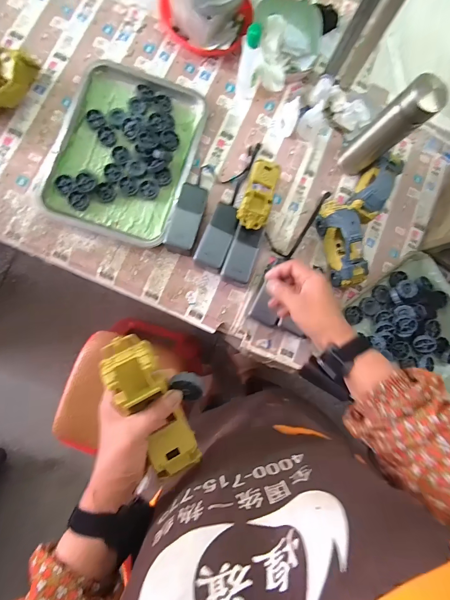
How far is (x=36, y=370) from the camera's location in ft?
4.44

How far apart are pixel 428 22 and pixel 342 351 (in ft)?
2.85

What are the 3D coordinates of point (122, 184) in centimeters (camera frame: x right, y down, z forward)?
(-20.6, -23.2, 59.9)

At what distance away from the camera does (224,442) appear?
0.42 meters

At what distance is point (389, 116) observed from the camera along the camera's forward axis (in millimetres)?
508

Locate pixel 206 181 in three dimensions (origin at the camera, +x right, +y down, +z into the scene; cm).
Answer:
(-3.8, -24.4, 61.3)

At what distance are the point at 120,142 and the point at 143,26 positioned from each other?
284 millimetres

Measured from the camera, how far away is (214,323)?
605 mm

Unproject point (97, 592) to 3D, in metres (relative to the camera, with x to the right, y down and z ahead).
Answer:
(-0.121, 0.277, 0.283)

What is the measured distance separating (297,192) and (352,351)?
41.2 centimetres

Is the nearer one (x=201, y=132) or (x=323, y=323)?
(x=323, y=323)

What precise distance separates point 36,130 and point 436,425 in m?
0.82

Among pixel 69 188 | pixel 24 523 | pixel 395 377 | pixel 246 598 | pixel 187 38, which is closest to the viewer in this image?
pixel 246 598

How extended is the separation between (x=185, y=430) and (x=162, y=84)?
0.67m

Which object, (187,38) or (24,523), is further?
(24,523)

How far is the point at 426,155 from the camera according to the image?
0.69 meters

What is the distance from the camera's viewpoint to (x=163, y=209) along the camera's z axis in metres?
0.61

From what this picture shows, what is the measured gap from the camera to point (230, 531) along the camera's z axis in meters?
0.26

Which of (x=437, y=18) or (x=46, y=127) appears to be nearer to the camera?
(x=46, y=127)

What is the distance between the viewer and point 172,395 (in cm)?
32.6

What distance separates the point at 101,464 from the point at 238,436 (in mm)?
193

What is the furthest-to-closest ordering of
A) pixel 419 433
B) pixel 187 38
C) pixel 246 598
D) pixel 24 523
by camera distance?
pixel 24 523
pixel 187 38
pixel 419 433
pixel 246 598

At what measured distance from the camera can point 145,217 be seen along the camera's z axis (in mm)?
609
